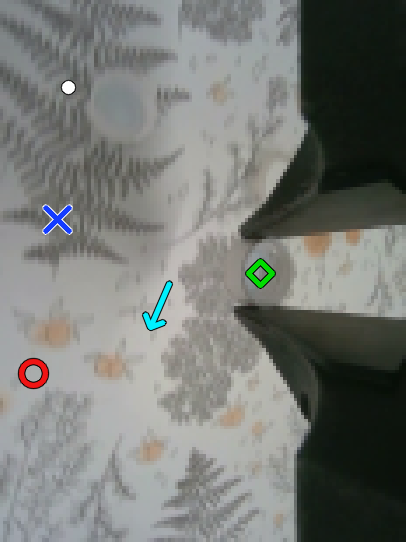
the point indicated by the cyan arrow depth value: 19 cm
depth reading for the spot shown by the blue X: 16 cm
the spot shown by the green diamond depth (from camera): 14 cm
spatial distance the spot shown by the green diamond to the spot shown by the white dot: 12 cm
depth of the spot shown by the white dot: 15 cm
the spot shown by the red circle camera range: 16 cm
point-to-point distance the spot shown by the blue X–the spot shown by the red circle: 8 cm
